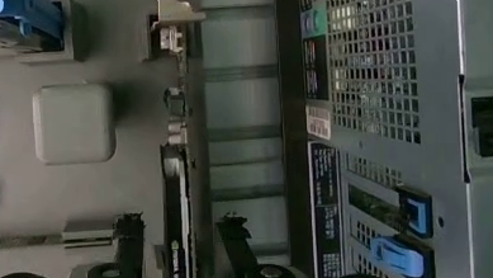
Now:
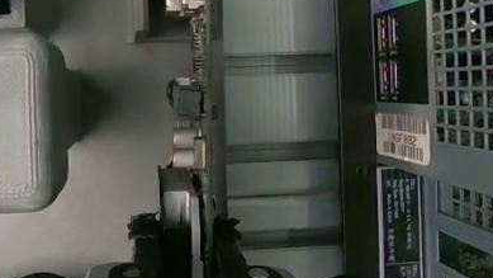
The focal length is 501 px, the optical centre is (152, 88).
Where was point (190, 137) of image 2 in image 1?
[178, 126]
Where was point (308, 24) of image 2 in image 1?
[261, 45]
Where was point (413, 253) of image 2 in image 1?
[334, 198]
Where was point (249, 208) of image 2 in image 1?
[224, 172]
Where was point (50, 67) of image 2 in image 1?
[107, 98]
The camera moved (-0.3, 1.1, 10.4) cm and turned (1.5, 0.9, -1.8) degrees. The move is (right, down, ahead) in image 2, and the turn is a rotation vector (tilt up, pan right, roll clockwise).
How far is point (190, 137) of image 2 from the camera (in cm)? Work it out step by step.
Match in image 1: (178, 126)
Lens distortion: small
Corrected for the turn = (178, 126) rotated by (-1.5, -0.9, 1.8) degrees = (169, 140)
Shift in x = 169 - 190 = -21 px
Pixels from centre = 169 - 152 = 17 px
Depth = (focal length * move right - pixels from centre * move ahead) / shift = (501 * (-0.3) - 17 * 10.4) / (-21) = (-150.3 - 176.8) / (-21) = -327.1 / (-21) = 15.6 cm
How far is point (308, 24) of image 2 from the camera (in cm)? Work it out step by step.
Match in image 1: (261, 45)
Lens distortion: small
Corrected for the turn = (261, 45) rotated by (-1.5, -0.9, 1.8) degrees = (254, 62)
Shift in x = 254 - 308 = -54 px
Pixels from centre = 254 - 152 = 102 px
Depth = (focal length * move right - pixels from centre * move ahead) / shift = (501 * (-0.3) - 102 * 10.4) / (-54) = (-150.3 - 1060.8) / (-54) = -1211.1 / (-54) = 22.4 cm
